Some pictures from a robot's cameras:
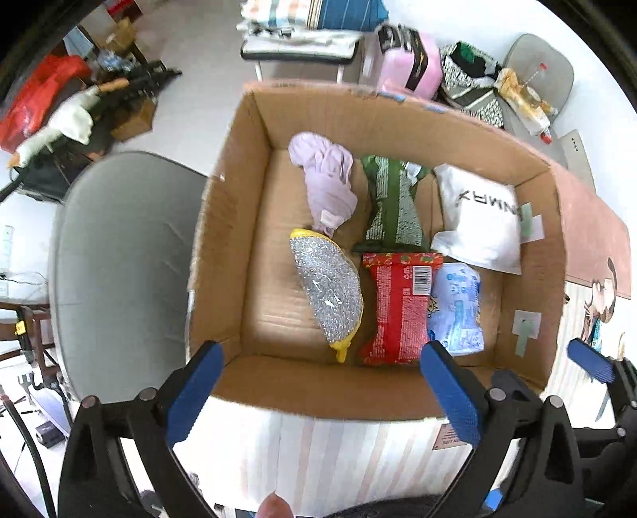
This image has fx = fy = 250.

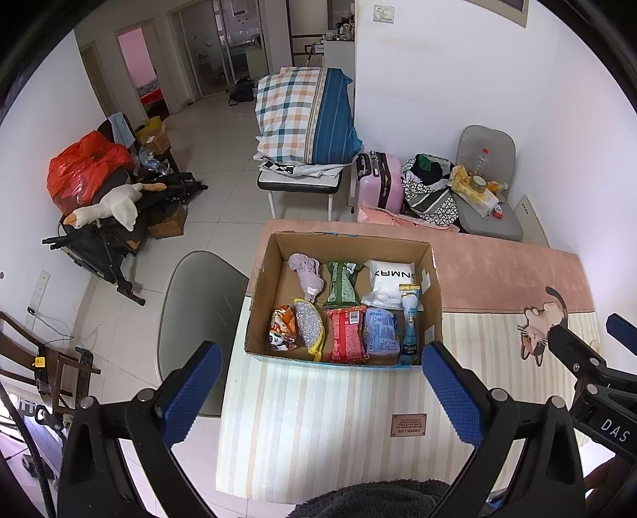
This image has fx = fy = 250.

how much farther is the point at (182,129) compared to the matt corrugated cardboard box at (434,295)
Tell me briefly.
Something like 2151 millimeters.
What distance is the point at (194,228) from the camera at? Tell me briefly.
1608 millimeters or so.
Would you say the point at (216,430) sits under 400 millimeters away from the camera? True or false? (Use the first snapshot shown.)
True.
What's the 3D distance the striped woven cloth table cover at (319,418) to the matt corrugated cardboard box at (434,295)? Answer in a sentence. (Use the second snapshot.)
That's roughly 323 millimeters.
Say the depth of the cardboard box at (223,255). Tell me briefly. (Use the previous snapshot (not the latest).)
Approximately 190 millimeters.
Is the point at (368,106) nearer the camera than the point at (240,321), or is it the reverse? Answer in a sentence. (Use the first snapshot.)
That would be the point at (368,106).
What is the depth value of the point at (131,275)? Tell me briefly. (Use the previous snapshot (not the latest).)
Maybe 228 millimeters.
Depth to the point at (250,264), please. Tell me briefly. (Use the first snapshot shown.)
Around 256 millimeters.
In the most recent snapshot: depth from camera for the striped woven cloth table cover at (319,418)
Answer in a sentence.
It's roughly 407 millimeters from the lens.
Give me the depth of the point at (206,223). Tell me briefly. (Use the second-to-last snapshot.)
157 millimeters.
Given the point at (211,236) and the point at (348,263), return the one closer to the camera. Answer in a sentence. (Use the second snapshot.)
The point at (348,263) is the nearer one.
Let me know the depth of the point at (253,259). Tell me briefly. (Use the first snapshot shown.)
Looks like 256 millimeters.
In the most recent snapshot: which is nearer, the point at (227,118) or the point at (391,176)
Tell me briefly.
the point at (391,176)
